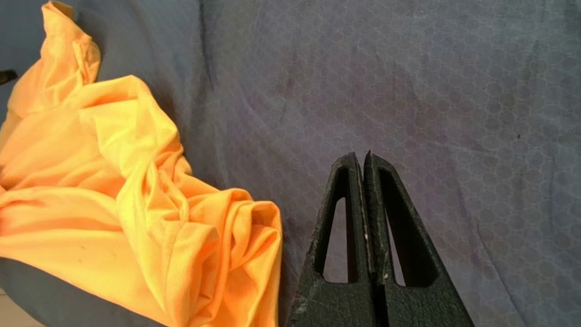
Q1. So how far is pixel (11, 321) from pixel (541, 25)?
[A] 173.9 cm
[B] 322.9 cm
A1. A

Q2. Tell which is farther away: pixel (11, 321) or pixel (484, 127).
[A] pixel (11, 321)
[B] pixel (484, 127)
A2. A

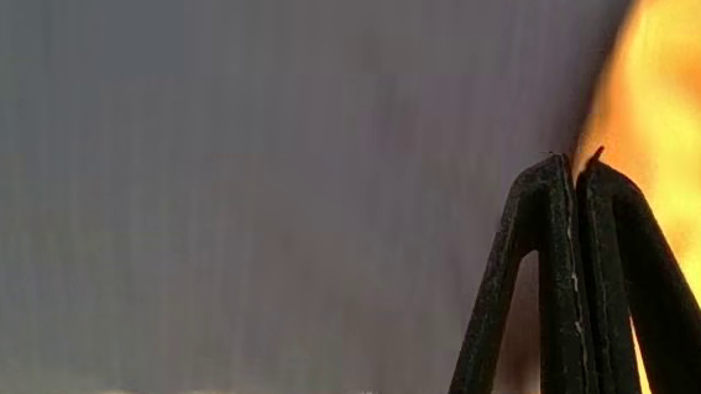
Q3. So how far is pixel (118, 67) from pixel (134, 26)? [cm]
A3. 1.0 cm

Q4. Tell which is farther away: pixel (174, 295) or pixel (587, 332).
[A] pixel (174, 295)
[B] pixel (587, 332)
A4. A

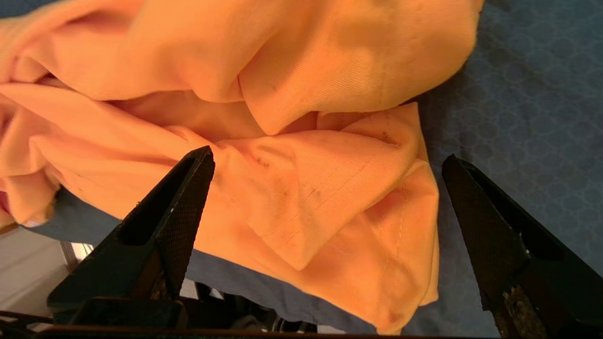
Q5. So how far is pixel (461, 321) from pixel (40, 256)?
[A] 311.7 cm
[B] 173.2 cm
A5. B

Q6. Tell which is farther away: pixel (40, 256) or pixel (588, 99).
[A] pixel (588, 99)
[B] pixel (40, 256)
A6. B

